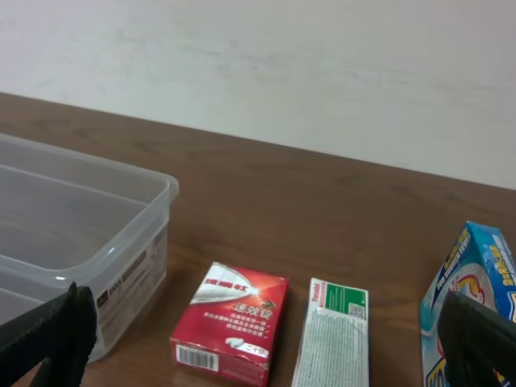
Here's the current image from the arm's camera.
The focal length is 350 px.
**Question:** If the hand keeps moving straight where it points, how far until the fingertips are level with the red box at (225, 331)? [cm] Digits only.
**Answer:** 11.1

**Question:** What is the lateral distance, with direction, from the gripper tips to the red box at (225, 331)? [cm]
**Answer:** left: 3.0

